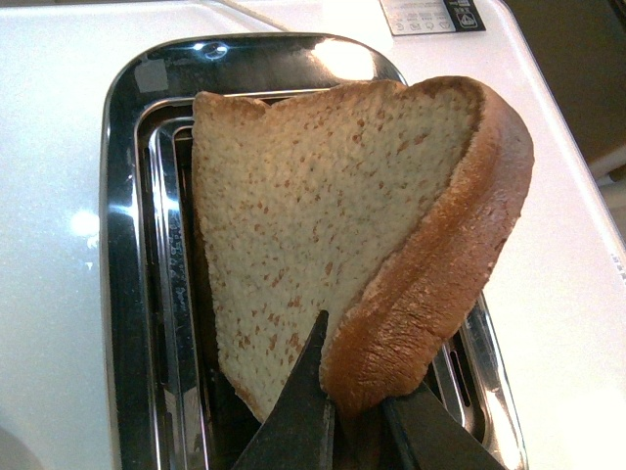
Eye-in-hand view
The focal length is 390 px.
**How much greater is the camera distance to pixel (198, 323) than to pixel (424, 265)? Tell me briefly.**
Roughly 87 millimeters.

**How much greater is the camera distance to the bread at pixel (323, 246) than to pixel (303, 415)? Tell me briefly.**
Roughly 52 millimeters.

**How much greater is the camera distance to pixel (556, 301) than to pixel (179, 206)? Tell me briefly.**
Roughly 228 millimeters.

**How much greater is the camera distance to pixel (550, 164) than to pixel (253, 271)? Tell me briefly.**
Roughly 314 millimeters.

